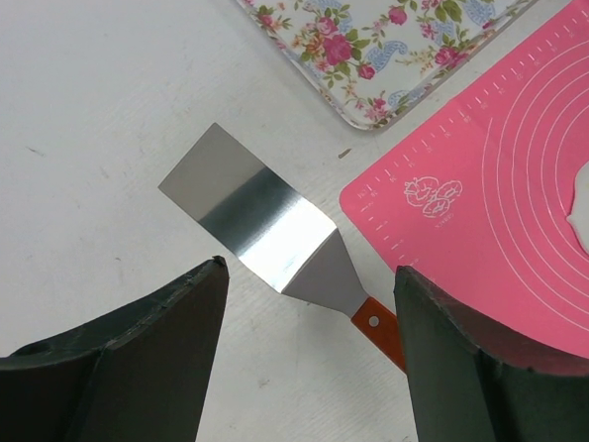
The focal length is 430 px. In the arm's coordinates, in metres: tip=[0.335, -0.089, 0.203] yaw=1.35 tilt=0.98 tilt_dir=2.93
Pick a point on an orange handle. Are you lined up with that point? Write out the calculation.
Orange handle: pixel (373, 320)
Where the gripper would land, going straight down: (320, 267)
Gap right in the image ≈ 0.037 m
Gap up in the image ≈ -0.035 m
Image right, in the arm's axes = (cos(yaw), sin(yaw)) = (cos(1.35), sin(1.35)) = (0.219, 0.976)
Image up, in the arm's axes = (-sin(yaw), cos(yaw)) = (-0.976, 0.219)
Move = gap right · image right + gap up · image up = 0.037 · (0.219, 0.976) + (-0.035) · (-0.976, 0.219) = (0.042, 0.028) m
Goal = tip + move = (0.335, -0.089) + (0.042, 0.028) = (0.377, -0.061) m
Length of the move = √(0.042² + 0.028²) = 0.050 m
Lined up (within 0.02 m)? 0.050 ≥ 0.02, so no
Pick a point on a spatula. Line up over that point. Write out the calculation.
Spatula: pixel (259, 218)
Where the gripper would land, going straight down: (320, 267)
Gap right in the image ≈ -0.050 m
Gap up in the image ≈ 0.039 m
Image right, in the arm's axes = (cos(yaw), sin(yaw)) = (cos(1.35), sin(1.35)) = (0.219, 0.976)
Image up, in the arm's axes = (-sin(yaw), cos(yaw)) = (-0.976, 0.219)
Move = gap right · image right + gap up · image up = -0.050 · (0.219, 0.976) + 0.039 · (-0.976, 0.219) = (-0.049, -0.040) m
Goal = tip + move = (0.335, -0.089) + (-0.049, -0.040) = (0.286, -0.129) m
Length of the move = √((-0.049)² + (-0.040)²) = 0.063 m
Lined up before moving (within 0.02 m)? 0.063 ≥ 0.02, so no
